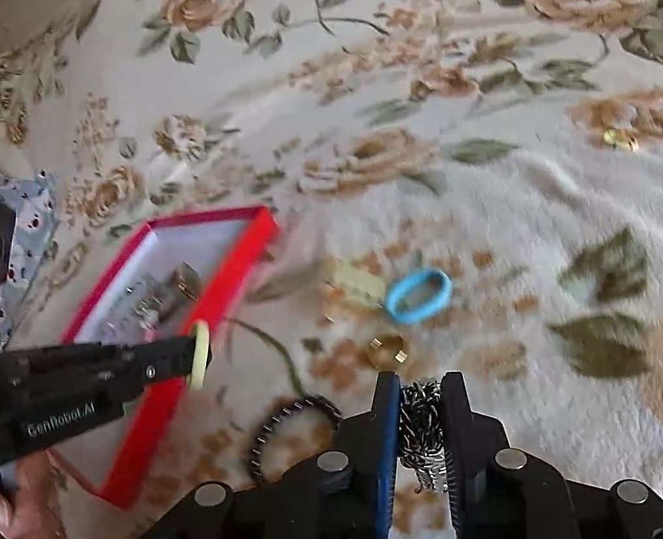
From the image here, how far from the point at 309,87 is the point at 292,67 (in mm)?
43

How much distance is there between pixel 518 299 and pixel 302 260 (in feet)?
0.579

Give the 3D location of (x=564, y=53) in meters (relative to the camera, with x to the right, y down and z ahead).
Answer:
(0.271, -0.273, 0.380)

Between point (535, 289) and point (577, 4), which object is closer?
point (535, 289)

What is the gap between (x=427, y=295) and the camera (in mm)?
238

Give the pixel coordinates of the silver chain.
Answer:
(421, 432)

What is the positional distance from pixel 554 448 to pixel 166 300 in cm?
35.6

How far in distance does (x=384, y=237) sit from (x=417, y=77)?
0.953ft

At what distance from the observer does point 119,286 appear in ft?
1.457

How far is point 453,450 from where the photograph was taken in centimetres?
7.7

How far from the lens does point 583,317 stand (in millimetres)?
174

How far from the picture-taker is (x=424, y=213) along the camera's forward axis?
0.290 metres

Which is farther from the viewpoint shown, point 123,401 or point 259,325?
point 259,325

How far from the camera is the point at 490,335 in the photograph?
196 mm

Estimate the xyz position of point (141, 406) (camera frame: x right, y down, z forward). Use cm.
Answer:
(-13.8, 9.2, 24.8)

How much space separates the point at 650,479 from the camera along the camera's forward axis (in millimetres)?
104

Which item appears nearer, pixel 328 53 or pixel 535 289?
pixel 535 289

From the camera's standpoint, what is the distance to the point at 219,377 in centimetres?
27.1
